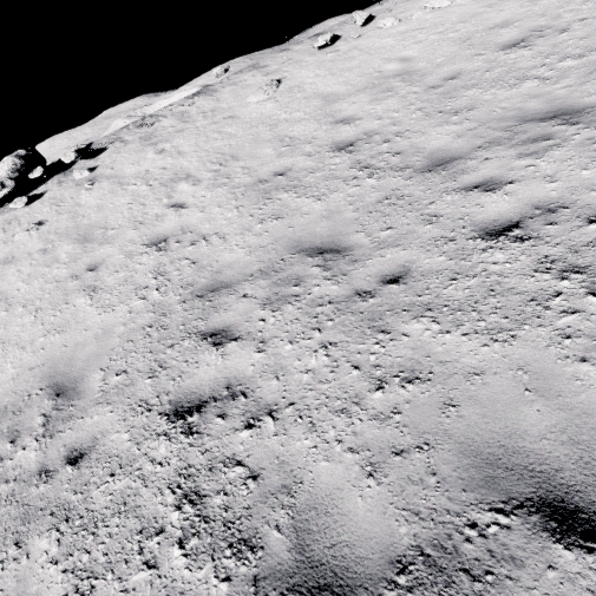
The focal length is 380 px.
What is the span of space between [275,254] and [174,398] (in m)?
2.65

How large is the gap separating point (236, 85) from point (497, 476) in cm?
1338

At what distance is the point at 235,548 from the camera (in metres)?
2.88

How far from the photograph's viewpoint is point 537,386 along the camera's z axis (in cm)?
292

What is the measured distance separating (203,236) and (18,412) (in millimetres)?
3837

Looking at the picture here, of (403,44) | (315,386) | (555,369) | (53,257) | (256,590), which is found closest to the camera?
(256,590)

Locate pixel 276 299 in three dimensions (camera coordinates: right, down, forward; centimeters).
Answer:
(-28, 1, 503)

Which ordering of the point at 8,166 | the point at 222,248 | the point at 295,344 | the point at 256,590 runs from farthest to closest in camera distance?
the point at 8,166, the point at 222,248, the point at 295,344, the point at 256,590

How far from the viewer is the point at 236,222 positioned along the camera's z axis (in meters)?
6.95

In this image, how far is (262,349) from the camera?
4.39 meters

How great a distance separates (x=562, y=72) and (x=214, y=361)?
7.66 meters

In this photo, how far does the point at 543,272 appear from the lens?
3.72 meters

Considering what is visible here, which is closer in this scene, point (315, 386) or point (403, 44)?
point (315, 386)

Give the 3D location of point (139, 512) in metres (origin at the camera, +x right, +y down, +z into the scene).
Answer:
(-1.43, 1.94, 3.43)

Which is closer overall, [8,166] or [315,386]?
[315,386]

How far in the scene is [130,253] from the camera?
24.0ft

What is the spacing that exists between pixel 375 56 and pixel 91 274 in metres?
8.88

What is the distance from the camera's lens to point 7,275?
812 cm

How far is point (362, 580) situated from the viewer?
94.9 inches

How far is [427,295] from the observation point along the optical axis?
409 cm

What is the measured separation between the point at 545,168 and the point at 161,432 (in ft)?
18.6

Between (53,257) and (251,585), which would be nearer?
(251,585)

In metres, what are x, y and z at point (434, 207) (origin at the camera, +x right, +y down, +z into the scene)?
(1.92, -1.27, 5.26)
